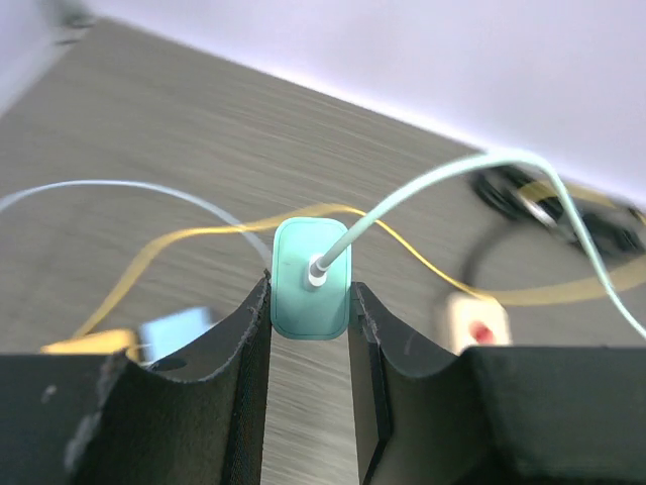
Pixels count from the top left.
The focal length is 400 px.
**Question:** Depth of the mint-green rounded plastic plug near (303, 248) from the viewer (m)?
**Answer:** 0.141 meters.

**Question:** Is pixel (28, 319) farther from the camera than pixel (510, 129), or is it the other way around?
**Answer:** Pixel (510, 129).

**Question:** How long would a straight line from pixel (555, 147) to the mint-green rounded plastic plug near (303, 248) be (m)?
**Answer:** 0.385 meters.

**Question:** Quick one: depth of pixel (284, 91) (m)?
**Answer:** 0.434 meters.

